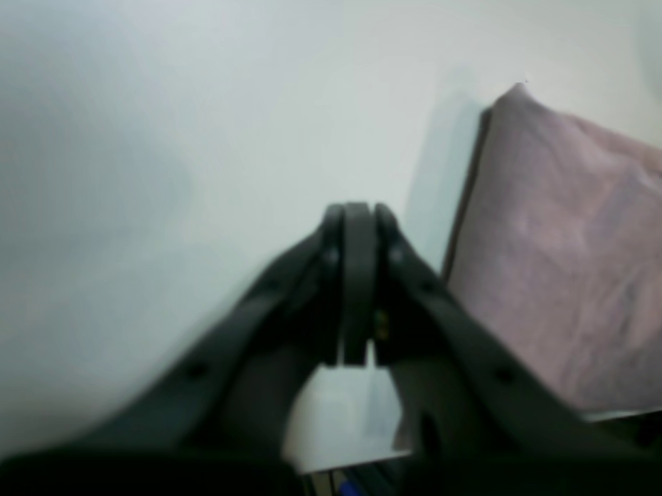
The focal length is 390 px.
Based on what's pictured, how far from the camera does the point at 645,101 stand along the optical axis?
0.221 metres

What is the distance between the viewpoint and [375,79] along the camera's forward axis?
145 mm

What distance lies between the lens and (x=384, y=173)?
154 mm

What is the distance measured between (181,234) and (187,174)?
0.063 feet

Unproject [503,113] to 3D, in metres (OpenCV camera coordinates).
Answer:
(0.077, -0.060, 0.169)

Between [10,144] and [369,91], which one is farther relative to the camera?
[369,91]

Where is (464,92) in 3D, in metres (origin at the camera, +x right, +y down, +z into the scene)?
(0.058, -0.067, 0.164)

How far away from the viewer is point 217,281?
0.134 metres

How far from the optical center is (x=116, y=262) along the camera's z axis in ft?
0.391

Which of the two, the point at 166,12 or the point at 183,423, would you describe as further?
the point at 166,12

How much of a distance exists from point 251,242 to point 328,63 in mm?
68

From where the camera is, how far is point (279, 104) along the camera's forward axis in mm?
131

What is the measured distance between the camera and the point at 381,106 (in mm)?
148

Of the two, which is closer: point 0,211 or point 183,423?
point 183,423

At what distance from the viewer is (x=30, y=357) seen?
11.4cm

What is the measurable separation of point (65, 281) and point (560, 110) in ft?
0.735
